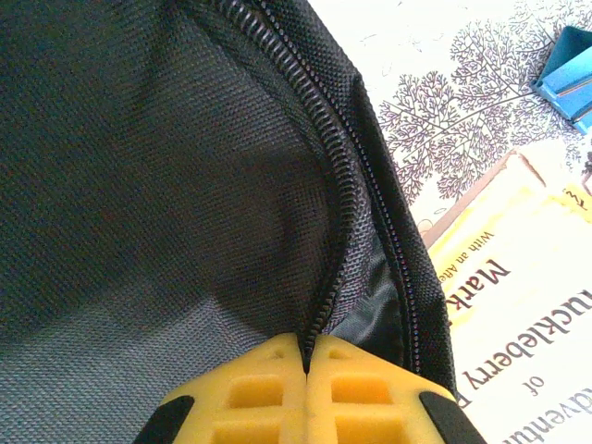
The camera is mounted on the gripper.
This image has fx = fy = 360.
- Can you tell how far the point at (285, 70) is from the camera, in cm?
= 10
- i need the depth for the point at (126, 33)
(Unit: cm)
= 11
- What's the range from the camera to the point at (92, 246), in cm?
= 11
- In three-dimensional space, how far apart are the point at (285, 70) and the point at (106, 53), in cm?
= 5
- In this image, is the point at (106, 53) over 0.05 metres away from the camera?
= yes
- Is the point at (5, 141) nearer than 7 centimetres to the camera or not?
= no
